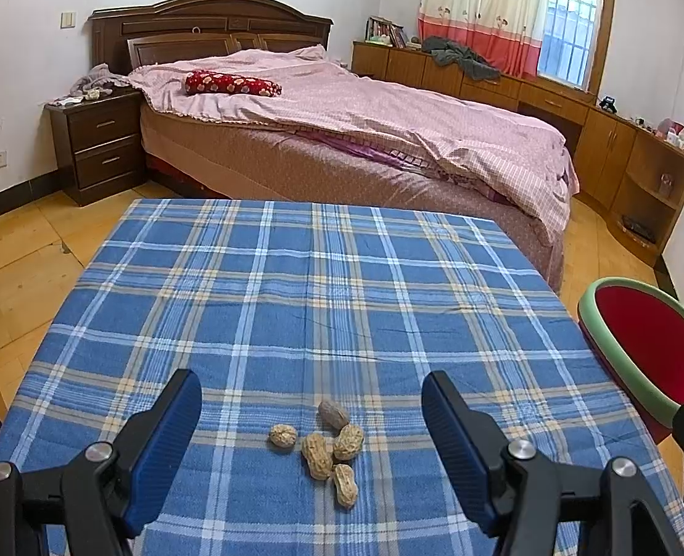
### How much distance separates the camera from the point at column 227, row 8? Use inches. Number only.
77.0

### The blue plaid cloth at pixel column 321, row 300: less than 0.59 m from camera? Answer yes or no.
Yes.

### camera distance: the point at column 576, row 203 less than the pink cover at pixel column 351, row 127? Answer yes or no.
No.

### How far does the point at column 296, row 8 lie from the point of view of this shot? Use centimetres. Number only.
248.4

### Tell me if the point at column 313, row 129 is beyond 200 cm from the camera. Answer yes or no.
No.

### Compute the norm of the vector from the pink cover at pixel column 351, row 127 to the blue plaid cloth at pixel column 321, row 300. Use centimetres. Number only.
92.4

